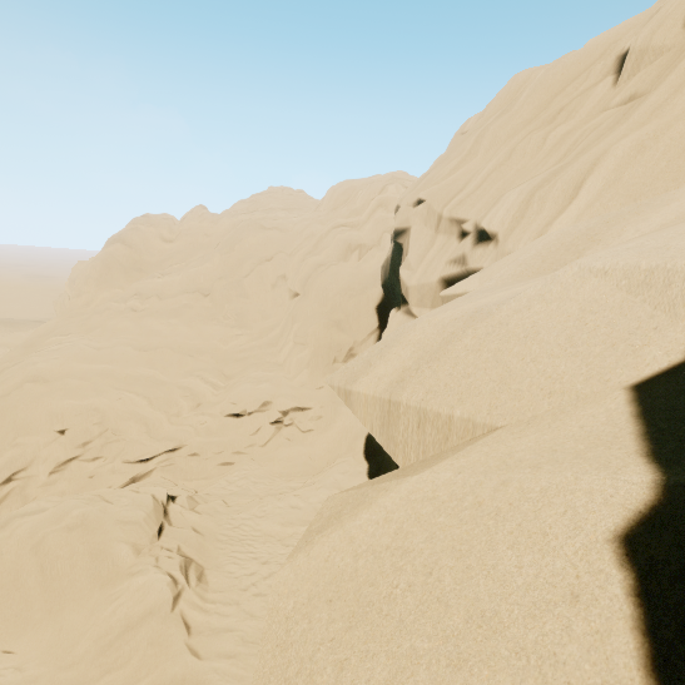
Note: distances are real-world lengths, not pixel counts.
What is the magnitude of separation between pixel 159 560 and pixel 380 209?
756 inches

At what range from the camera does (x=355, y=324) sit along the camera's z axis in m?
20.8

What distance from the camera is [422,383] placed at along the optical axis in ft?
7.20

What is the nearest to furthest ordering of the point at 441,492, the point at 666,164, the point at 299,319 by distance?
the point at 441,492, the point at 666,164, the point at 299,319

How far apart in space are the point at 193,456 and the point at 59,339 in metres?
10.3

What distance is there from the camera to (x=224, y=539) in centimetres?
1426

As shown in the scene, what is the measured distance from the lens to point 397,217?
12.6 metres

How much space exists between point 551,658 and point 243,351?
22.5m

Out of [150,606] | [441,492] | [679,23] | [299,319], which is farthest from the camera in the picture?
[299,319]

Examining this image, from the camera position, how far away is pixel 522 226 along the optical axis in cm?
667

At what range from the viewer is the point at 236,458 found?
19834 mm

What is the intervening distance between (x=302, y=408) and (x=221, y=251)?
11318 millimetres

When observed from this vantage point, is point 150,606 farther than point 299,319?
No

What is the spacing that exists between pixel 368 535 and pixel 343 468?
17419 millimetres

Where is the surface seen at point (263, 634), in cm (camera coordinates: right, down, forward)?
(-31, 116, 154)

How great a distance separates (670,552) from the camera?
851 millimetres

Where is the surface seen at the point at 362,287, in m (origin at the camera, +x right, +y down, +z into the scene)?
(1.04, -2.83, 20.95)

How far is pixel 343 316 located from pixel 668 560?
19.9m

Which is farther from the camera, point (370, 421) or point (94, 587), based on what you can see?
point (94, 587)

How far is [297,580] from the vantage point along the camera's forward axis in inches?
62.0

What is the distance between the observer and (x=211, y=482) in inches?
757

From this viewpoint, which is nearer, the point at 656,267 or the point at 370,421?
the point at 656,267

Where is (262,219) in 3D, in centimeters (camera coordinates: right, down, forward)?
(-515, -785, 2608)
